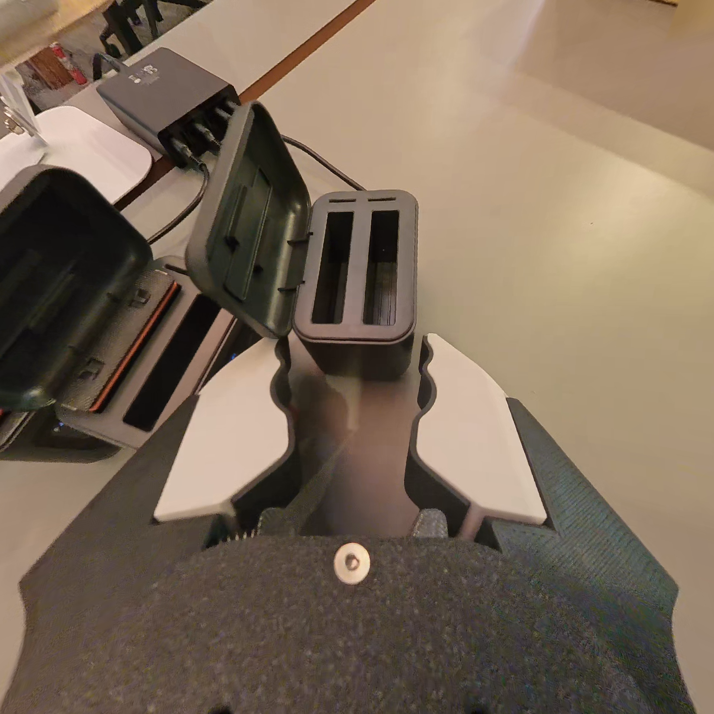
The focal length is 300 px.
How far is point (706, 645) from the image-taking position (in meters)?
0.105

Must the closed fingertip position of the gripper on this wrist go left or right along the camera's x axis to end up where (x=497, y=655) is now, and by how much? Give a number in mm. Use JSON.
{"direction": "right", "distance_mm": 20}

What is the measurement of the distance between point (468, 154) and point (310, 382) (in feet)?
0.613

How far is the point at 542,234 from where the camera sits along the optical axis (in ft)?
0.571

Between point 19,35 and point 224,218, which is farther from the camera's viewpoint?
point 19,35

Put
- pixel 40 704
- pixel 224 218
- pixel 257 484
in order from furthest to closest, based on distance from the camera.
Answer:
pixel 224 218 → pixel 257 484 → pixel 40 704

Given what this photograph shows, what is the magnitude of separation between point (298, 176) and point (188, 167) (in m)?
0.157

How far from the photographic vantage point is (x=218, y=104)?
0.224 metres

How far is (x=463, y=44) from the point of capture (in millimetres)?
250

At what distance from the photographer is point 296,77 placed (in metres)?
0.260

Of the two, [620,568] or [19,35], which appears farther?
[19,35]

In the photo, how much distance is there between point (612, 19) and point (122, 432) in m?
0.433

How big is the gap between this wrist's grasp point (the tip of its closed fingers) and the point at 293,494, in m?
0.082

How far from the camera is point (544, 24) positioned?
24.7cm

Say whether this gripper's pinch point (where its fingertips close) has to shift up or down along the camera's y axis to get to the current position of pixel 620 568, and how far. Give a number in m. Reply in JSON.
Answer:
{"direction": "down", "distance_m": 0.047}

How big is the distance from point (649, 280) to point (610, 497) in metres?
0.113

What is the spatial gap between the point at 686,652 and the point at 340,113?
1.136 ft

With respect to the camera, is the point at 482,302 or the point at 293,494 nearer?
the point at 293,494

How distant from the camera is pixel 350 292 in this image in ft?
0.385

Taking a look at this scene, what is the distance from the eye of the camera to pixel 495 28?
0.253 m

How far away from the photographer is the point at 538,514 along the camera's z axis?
0.199ft

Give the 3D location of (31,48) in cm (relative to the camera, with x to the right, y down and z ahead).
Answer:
(-15.4, -14.6, 14.2)

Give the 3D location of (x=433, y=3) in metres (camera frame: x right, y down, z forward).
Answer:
(0.071, -0.328, 0.278)

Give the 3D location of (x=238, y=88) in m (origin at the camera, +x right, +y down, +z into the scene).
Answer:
(-0.105, -0.237, 0.264)

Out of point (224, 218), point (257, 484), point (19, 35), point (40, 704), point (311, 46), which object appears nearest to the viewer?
point (40, 704)

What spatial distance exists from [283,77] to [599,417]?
0.347m

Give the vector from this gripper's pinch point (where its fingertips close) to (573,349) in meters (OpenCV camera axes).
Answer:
(0.108, 0.006, 0.004)
